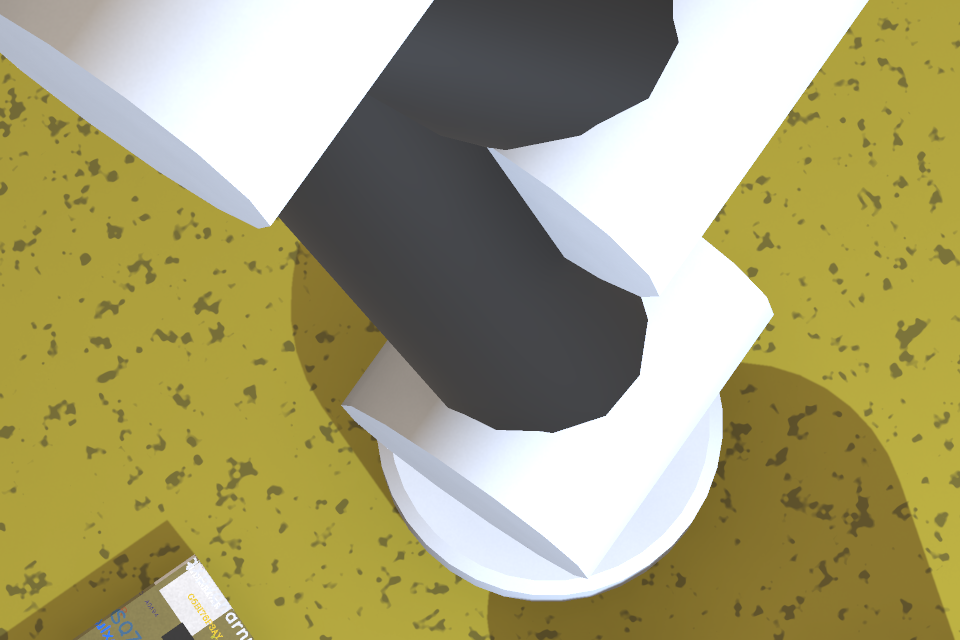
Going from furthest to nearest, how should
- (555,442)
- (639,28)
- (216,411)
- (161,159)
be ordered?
(216,411)
(555,442)
(639,28)
(161,159)

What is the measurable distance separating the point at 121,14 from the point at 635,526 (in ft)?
1.51

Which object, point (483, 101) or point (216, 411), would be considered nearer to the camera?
point (483, 101)

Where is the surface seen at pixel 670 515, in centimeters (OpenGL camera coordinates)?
(5.6, -5.8, -115.7)

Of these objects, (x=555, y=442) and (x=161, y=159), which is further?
(x=555, y=442)

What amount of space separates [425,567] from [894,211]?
181 millimetres

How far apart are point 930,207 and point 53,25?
52.6cm

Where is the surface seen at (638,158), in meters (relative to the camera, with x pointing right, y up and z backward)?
(0.034, 0.035, -0.846)

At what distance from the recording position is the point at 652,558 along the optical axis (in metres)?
1.16

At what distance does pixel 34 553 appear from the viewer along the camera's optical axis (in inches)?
46.87

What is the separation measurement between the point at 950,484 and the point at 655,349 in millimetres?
227

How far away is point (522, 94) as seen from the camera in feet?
2.67

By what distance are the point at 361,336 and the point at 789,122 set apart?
0.15m

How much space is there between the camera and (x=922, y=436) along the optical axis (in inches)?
47.05

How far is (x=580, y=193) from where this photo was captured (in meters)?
0.84

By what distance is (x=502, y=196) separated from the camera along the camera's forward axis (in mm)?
864

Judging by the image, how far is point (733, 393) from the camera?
3.927ft

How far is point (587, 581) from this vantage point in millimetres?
1155

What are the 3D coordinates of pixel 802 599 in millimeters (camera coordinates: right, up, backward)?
(98, -85, -1188)

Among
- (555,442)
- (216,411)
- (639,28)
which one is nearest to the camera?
(639,28)

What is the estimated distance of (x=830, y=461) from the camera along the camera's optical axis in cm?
119.4

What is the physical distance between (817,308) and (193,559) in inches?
8.10
